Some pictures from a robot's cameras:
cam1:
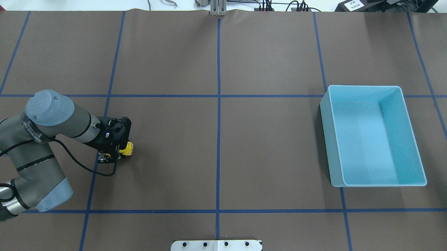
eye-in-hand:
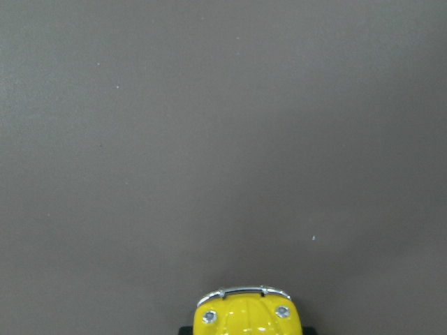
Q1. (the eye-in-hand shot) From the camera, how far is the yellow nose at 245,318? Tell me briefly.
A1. Seen from the camera, the yellow nose at 245,318 lies at a depth of 135 mm.

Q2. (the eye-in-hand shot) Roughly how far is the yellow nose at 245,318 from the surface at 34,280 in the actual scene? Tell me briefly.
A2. The straight-line distance between the yellow nose at 245,318 and the surface at 34,280 is 113 mm.

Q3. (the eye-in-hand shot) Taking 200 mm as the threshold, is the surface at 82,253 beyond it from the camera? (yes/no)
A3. no

